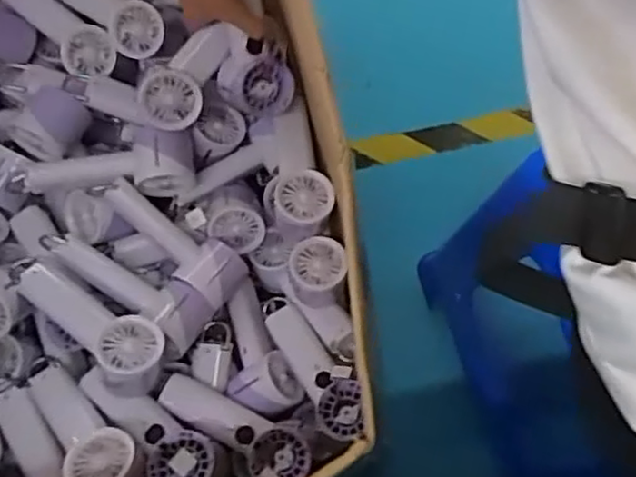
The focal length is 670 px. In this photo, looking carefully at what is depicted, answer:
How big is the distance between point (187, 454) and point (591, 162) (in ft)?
1.772

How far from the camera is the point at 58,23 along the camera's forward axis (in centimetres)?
84.3

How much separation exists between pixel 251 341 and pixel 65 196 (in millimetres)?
265

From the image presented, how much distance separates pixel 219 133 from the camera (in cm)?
80.7

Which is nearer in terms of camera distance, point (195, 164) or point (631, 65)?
point (631, 65)

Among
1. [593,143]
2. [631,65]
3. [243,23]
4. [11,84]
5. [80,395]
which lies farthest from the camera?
[11,84]

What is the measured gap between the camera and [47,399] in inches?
28.98

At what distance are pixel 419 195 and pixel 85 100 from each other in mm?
423

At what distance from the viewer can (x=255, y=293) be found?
2.715ft

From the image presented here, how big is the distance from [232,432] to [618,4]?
0.595 m

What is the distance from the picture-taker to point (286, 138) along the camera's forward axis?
29.49 inches

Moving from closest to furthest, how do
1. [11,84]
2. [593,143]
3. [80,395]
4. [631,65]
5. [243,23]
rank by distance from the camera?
[631,65], [593,143], [243,23], [80,395], [11,84]

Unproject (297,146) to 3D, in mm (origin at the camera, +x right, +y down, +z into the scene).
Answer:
(-20, -102, 745)

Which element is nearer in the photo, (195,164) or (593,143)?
(593,143)

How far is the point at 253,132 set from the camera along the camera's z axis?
81.5 cm

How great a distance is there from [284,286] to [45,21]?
0.423 metres

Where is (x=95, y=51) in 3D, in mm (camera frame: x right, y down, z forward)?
(-251, -217, 804)

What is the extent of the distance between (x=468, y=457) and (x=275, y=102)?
0.466 meters

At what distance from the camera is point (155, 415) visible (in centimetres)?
71.7

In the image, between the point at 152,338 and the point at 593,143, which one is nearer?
the point at 593,143

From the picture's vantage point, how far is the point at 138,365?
691mm

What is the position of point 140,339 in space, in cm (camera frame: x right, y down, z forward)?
(-17.4, 10.0, 70.2)

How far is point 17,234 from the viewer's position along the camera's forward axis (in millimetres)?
796
